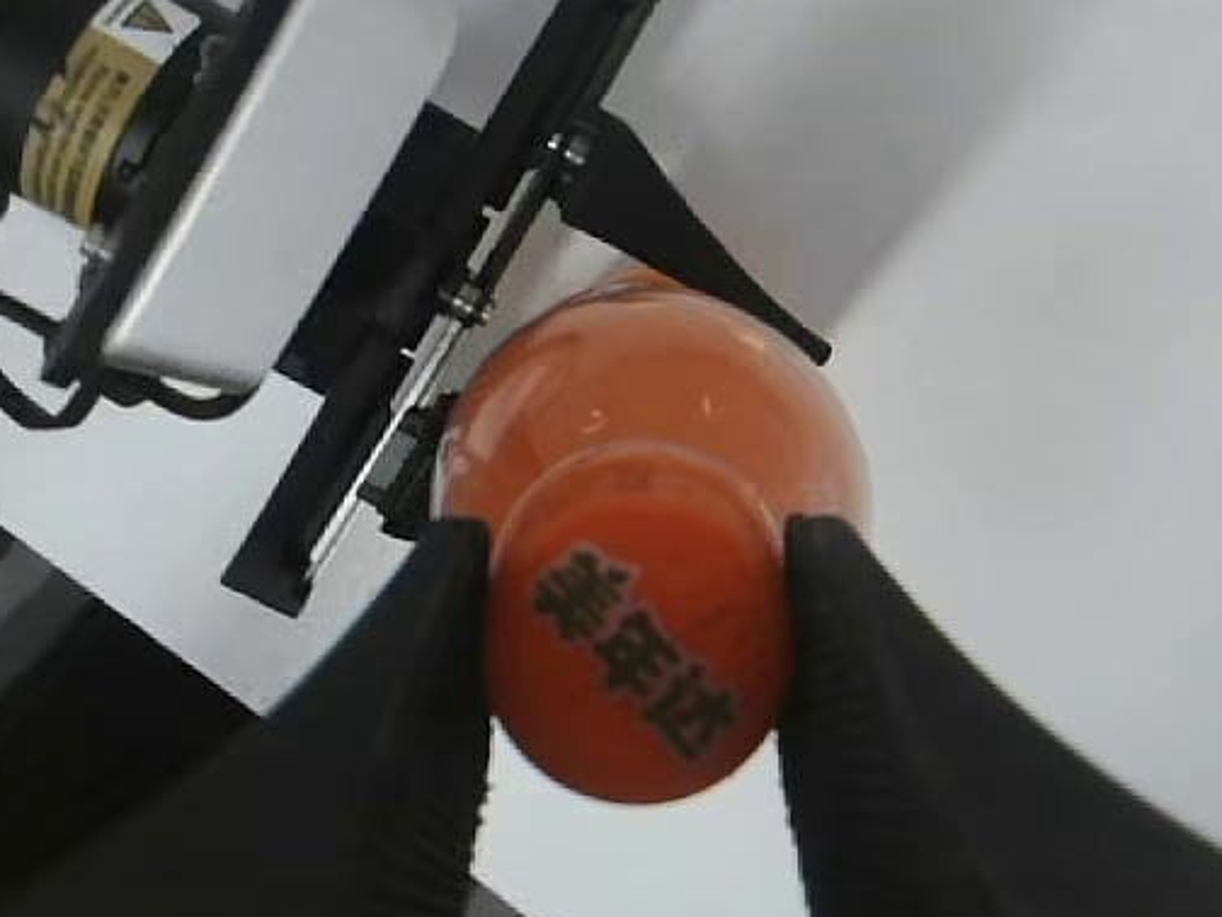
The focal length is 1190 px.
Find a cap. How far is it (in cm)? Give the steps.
Pixel: (643, 612)
Endpoints: (640, 442), (640, 801)
Apparent size = 801 − 442 = 359 px
True size ≈ 3.3 cm
Distance from the camera = focal length × true size / apparent size = 1190 × 3.3 / 359 = 10.9 cm
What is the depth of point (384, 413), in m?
0.254
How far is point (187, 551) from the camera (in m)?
0.352
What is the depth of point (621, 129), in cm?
24.2
